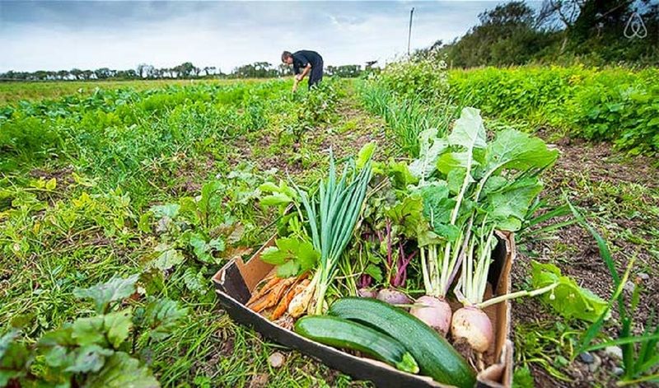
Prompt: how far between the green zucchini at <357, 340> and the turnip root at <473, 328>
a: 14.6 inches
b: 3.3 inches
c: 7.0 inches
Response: c

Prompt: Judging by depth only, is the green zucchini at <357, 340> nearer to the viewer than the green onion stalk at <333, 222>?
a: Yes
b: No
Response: a

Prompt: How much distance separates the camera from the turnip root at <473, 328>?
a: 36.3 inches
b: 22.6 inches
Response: b

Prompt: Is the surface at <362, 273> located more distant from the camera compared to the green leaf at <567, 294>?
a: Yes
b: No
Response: a

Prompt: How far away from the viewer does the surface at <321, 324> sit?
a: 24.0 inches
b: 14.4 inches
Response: a

